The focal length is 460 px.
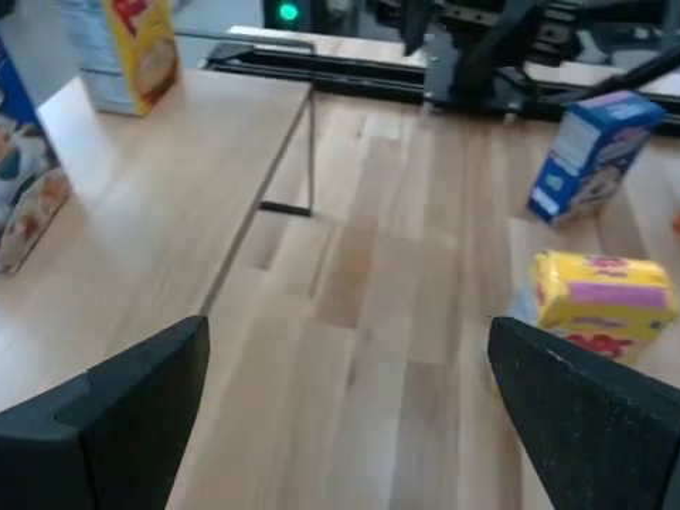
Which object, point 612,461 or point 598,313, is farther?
point 598,313

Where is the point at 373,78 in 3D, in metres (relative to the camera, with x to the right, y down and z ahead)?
(0.047, -0.253, 0.663)

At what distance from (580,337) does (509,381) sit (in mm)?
229

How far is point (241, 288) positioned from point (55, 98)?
0.709 feet

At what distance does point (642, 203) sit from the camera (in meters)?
0.52

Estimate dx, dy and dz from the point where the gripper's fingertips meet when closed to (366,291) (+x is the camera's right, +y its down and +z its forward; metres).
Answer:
(0.020, 0.013, 0.314)

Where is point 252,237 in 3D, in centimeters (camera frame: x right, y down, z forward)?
(-8.9, -1.8, 46.1)

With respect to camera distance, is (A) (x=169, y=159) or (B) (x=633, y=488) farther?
(A) (x=169, y=159)

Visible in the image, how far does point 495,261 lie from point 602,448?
0.40 meters

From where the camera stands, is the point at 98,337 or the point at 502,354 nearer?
the point at 502,354

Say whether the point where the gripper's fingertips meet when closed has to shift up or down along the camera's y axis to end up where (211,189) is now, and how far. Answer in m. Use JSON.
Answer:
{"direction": "up", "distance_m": 0.061}

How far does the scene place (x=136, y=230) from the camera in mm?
258

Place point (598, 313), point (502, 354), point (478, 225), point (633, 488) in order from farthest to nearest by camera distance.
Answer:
1. point (478, 225)
2. point (598, 313)
3. point (502, 354)
4. point (633, 488)

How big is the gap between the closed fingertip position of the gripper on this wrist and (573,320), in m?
0.22

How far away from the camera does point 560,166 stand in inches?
17.79

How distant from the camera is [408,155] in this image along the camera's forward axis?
1.854 feet

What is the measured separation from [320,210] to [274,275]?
0.333 feet

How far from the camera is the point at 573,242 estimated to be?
0.48 m

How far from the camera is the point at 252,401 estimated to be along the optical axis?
347mm

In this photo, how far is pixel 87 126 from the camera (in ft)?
1.06

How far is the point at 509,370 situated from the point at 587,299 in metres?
0.20

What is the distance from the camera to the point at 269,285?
422 millimetres

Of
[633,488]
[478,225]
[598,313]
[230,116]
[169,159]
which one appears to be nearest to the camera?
[633,488]

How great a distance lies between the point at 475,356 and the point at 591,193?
0.22 meters

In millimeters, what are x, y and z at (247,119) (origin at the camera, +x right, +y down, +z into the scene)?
(-70, -101, 339)

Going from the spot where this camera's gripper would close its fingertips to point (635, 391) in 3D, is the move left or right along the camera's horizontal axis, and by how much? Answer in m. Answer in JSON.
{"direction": "right", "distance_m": 0.041}

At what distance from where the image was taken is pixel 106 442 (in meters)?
0.06
